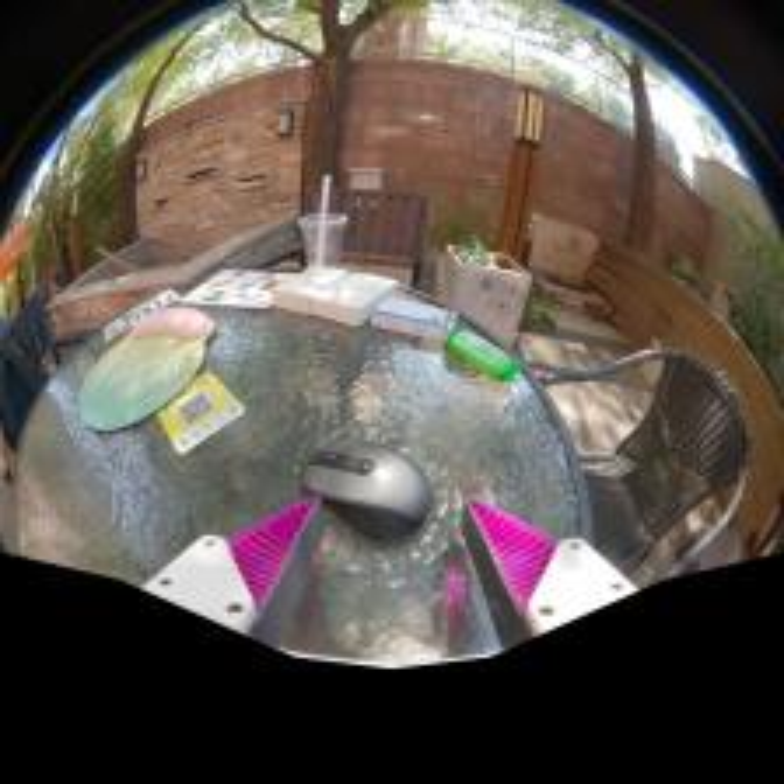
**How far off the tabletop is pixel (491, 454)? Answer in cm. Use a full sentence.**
Pixel (491, 454) is 0.0 cm above the tabletop.

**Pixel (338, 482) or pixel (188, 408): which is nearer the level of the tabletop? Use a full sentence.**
The one that's lower is pixel (188, 408).

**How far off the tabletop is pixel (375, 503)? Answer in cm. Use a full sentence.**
Measured up from the tabletop, pixel (375, 503) is at 2.8 cm.

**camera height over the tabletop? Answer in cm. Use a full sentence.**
The camera is 20.1 cm above the tabletop.

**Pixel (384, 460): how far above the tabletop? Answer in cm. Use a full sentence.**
Relative to the tabletop, the height of pixel (384, 460) is 2.8 cm.

